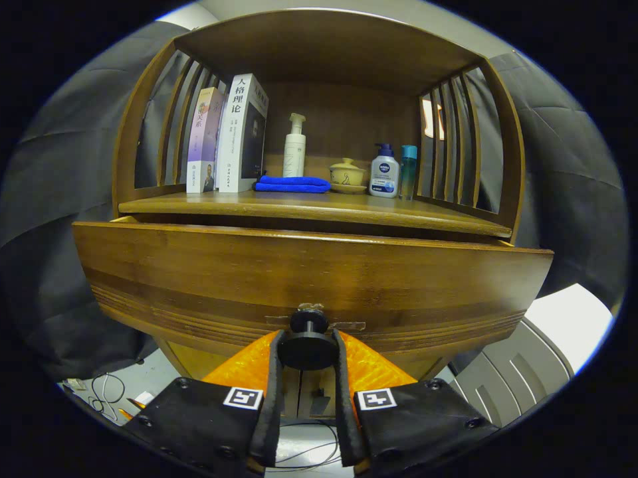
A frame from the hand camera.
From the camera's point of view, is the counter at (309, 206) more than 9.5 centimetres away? yes
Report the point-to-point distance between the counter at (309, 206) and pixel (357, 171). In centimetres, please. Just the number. 25
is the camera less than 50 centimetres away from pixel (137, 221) yes
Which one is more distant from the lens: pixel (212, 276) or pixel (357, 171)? pixel (357, 171)
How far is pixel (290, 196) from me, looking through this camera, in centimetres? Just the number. 29
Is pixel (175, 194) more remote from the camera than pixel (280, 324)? yes
